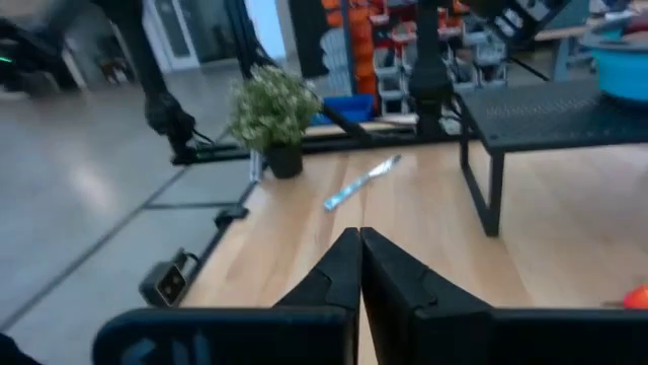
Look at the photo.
The bushy green plant @ x=275, y=105 is roughly 14.5 cm across.
Measured from the camera, the bushy green plant @ x=275, y=105 is 56.9 cm away.
